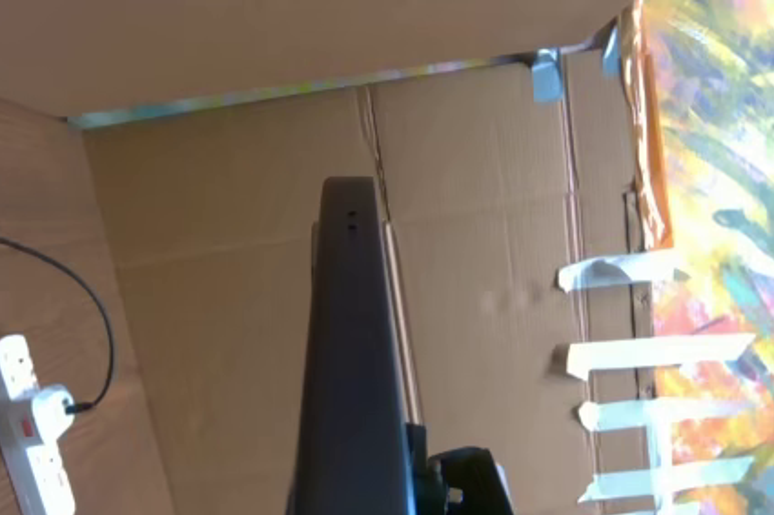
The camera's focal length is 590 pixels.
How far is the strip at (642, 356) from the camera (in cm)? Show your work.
True size ~ 31.8 cm
Opposite edges: (566, 362), (746, 348)
Size in pixels = sqrt((746 - 566)**2 + (362 - 348)**2) = 181 px
Depth = focal length * true size / size in pixels = 590 * 31.8 / 181 = 103.7 cm
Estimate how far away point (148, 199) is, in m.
0.92
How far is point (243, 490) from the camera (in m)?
1.02
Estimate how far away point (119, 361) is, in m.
0.89
